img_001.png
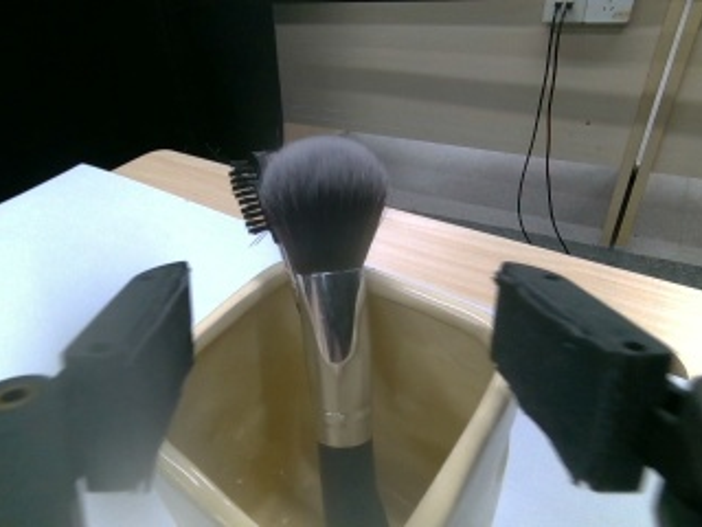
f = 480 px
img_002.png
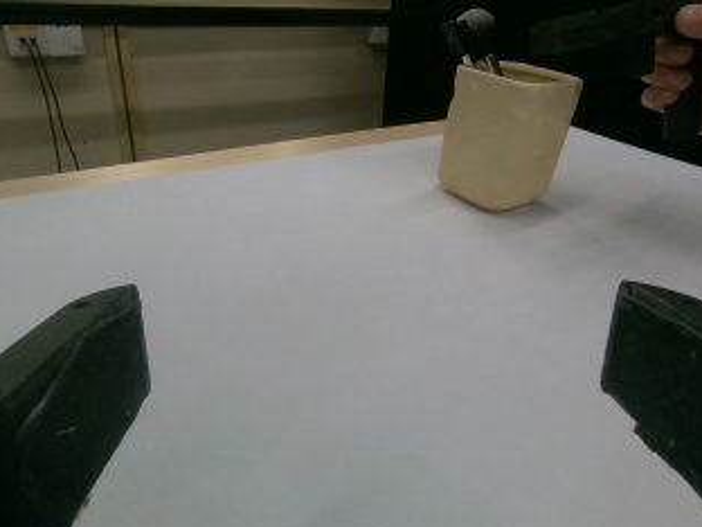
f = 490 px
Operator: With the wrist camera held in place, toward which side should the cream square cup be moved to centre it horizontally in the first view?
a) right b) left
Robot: a
